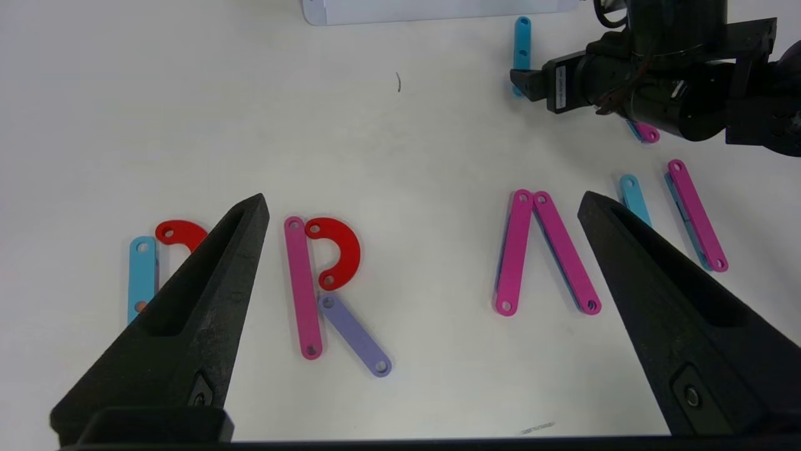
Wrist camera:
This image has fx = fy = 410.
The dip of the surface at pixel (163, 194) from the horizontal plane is 0 degrees.
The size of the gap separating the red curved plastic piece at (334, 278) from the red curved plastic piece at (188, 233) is 3.4 inches.
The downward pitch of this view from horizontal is 67 degrees.
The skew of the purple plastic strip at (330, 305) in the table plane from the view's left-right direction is 48 degrees.
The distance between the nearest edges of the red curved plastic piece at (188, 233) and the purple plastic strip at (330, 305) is 4.6 inches.
